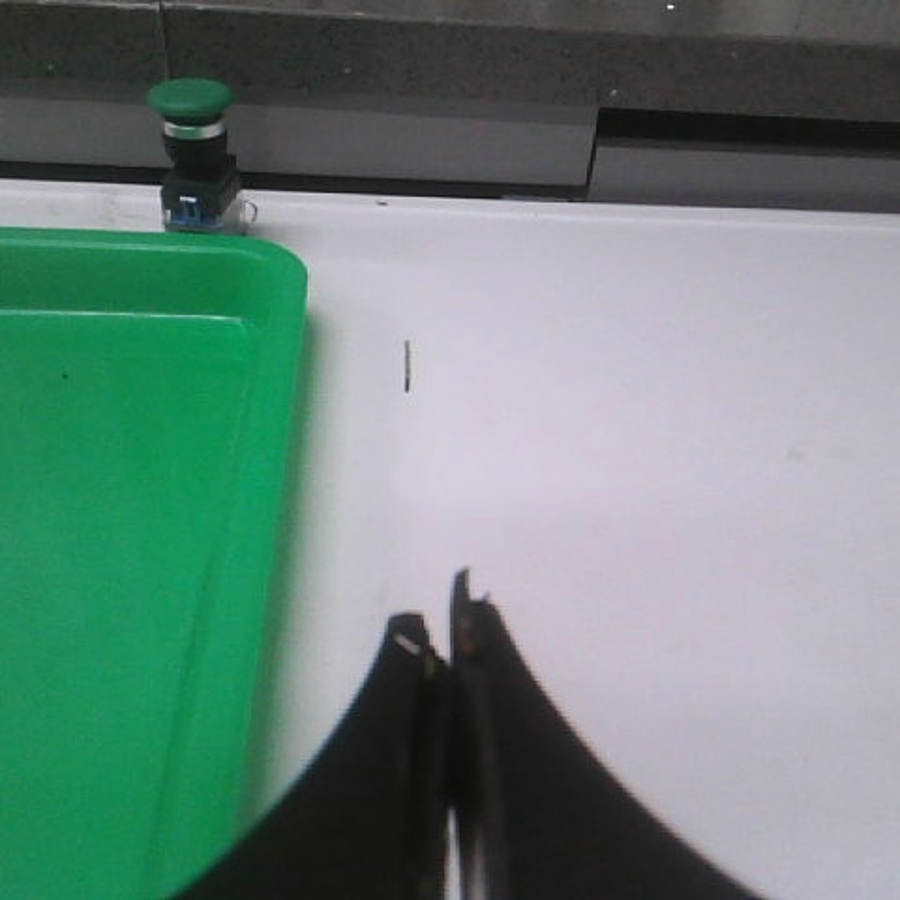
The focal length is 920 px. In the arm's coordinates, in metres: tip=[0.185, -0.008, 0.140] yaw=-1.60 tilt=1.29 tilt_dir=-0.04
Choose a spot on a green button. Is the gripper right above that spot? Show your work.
Green button: at (194, 154)
Spot straight below the gripper: below the image
Gap right in the image ≈ -0.109 m
Gap up in the image ≈ 0.329 m
Image right, in the arm's axes = (cos(yaw), sin(yaw)) = (cos(-1.60), sin(-1.60)) = (-0.029, -1.000)
Image up, in the arm's axes = (-sin(yaw), cos(yaw)) = (1.000, -0.029)
Move = gap right × image right + gap up × image up = -0.109 × (-0.029, -1.000) + 0.329 × (1.000, -0.029) = (0.332, 0.099) m
Goal = tip + move = (0.185, -0.008) + (0.332, 0.099) = (0.517, 0.091) m
Distance to move = √(0.332² + 0.099²) = 0.346 m
Lined up (within 0.02 m)? 0.346 ≥ 0.02, so no
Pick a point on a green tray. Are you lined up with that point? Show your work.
Green tray: at (44, 527)
Spot straight below the gripper: below the image
Gap right in the image ≈ -0.125 m
Gap up in the image ≈ 0.142 m
Image right, in the arm's axes = (cos(yaw), sin(yaw)) = (cos(-1.60), sin(-1.60)) = (-0.029, -1.000)
Image up, in the arm's axes = (-sin(yaw), cos(yaw)) = (1.000, -0.029)
Move = gap right × image right + gap up × image up = -0.125 × (-0.029, -1.000) + 0.142 × (1.000, -0.029) = (0.146, 0.121) m
Goal = tip + move = (0.185, -0.008) + (0.146, 0.121) = (0.331, 0.113) m
Distance to move = √(0.146² + 0.121²) = 0.190 m
Lined up (within 0.02 m)? 0.190 ≥ 0.02, so no
